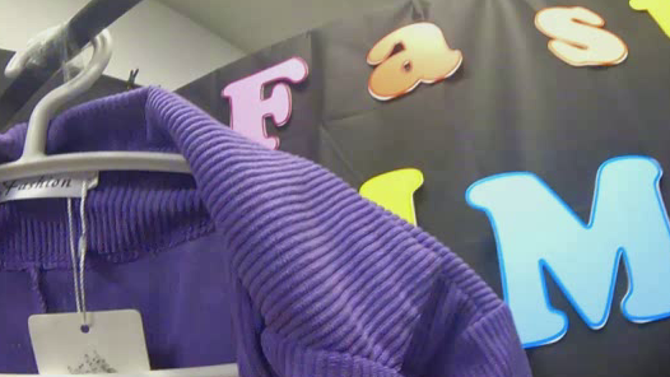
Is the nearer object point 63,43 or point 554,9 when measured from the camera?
point 63,43

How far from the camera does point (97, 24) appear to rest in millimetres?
148

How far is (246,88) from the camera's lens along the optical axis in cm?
109.4

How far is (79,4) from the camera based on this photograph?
1773mm

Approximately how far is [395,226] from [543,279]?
1.631 ft

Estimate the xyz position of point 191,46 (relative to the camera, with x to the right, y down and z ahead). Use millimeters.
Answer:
(-896, -1060, 2366)

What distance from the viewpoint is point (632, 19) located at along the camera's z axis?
653 mm

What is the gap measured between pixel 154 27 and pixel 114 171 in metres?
2.473

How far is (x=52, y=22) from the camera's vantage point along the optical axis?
64.72 inches

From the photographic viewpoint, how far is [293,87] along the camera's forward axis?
1.018 metres

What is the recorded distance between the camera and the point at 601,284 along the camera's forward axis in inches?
18.69

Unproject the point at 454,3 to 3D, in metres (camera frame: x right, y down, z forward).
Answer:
(0.294, -0.545, 0.910)

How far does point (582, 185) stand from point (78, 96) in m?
0.652

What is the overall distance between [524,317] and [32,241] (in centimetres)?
57.3

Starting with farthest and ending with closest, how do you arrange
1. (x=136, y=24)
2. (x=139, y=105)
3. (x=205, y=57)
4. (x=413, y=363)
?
(x=205, y=57) > (x=136, y=24) > (x=139, y=105) > (x=413, y=363)

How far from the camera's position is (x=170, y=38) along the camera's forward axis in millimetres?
2209

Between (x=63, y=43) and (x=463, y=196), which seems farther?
(x=463, y=196)
